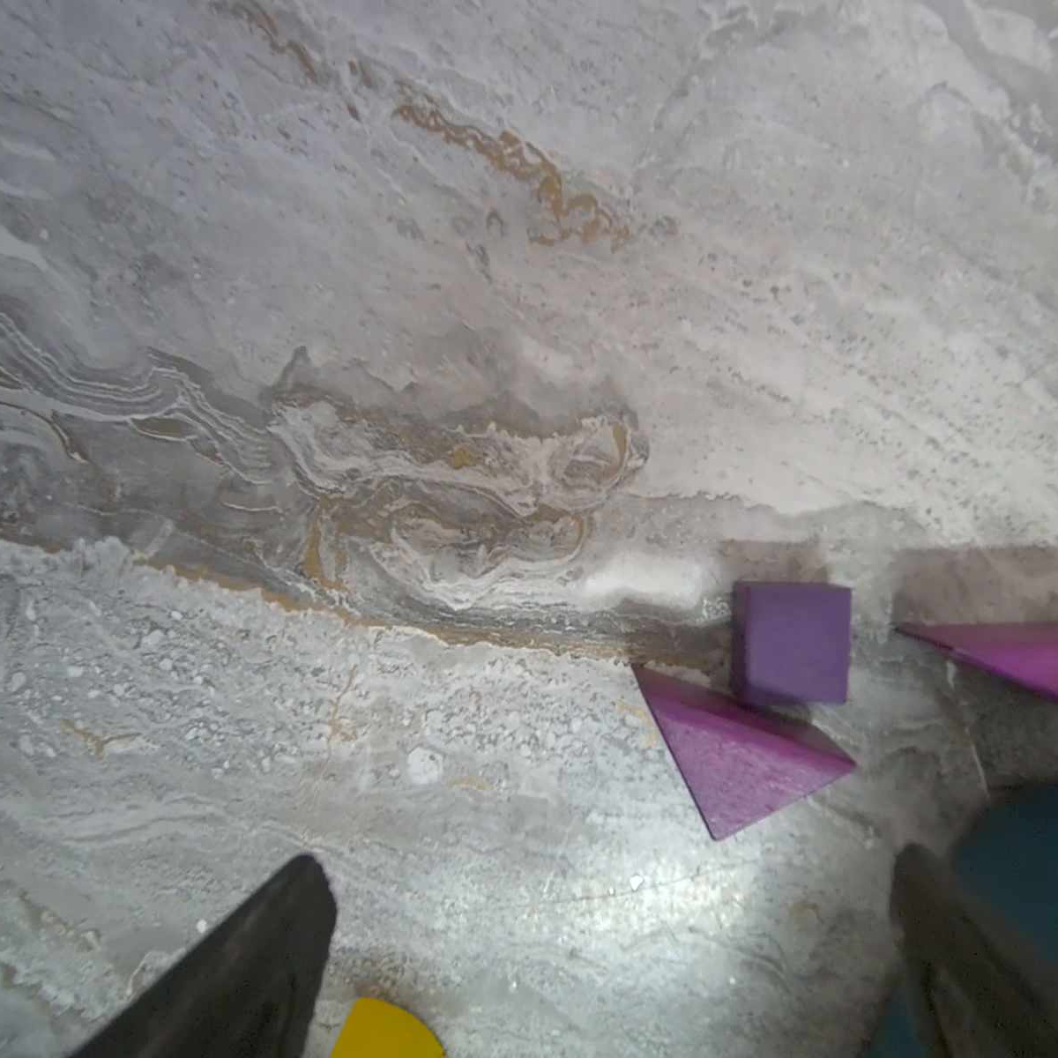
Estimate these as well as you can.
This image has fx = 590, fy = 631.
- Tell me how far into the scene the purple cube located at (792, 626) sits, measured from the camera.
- It's 15.8 cm away.
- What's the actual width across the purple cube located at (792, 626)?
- Maybe 3.1 cm.
